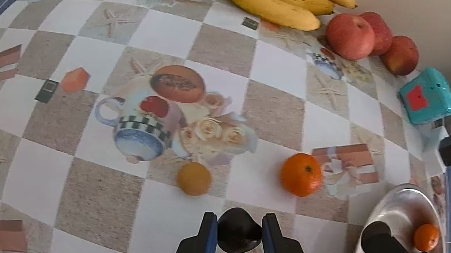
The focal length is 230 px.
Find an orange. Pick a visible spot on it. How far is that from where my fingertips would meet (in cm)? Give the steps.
Where the fingertips would meet: at (236, 218), depth: about 13.1 cm
Orange: at (300, 172), depth: about 18.4 cm
Ahead = object depth - fingertip depth = 18.4 - 13.1 = 5.3 cm
Right of the fingertips: about 5.2 cm
Down from the fingertips: about -2.3 cm
Distance = sqrt(ahead^2 + right^2 + down^2) = sqrt(5.3^2 + 5.2^2 + (-2.3)^2) = 7.8 cm
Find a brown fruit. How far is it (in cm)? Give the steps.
Pixel: (194, 179)
Edge pixels: (178, 171), (209, 186)
Size in pixels = sqrt((209 - 178)^2 + (186 - 171)^2) = 34 px
Actual size: about 2.5 cm
Distance = focal length * actual size / size in pixels = 230 * 2.5 / 34 = 16.9 cm
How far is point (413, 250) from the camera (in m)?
0.241
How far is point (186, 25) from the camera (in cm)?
22.5
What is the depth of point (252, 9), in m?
0.252
